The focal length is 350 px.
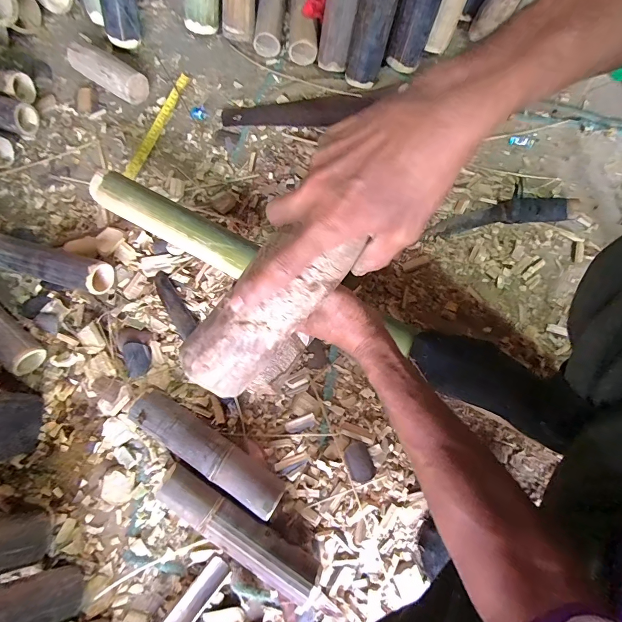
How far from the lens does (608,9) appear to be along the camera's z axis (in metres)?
0.19

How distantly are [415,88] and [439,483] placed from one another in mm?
291

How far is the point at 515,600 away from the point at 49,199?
2.820 ft

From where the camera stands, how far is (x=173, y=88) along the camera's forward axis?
2.303 feet

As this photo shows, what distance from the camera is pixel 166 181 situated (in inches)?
26.45

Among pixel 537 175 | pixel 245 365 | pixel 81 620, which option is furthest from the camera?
pixel 537 175

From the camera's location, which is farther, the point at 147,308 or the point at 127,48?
the point at 127,48

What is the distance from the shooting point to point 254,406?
1.917 feet

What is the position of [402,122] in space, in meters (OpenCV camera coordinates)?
(0.054, -0.111, 0.207)

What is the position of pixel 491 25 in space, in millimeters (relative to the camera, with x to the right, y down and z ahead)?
(349, -553, 678)

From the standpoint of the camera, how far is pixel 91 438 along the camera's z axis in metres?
0.57

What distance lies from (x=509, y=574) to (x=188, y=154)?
2.500 ft

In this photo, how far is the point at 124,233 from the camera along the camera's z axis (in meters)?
0.63

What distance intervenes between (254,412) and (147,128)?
0.59m

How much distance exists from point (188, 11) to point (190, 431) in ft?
2.57

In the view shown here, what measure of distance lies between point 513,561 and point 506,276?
1.592 ft

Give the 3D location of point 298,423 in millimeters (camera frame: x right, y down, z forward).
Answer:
(-20, 181, 566)

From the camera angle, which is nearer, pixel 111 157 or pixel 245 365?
pixel 245 365

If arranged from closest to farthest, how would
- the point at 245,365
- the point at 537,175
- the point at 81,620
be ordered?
the point at 245,365 → the point at 81,620 → the point at 537,175

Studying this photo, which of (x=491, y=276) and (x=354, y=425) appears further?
(x=491, y=276)

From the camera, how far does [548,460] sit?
0.55m

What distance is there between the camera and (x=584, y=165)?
666 millimetres

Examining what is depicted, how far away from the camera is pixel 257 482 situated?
506 millimetres
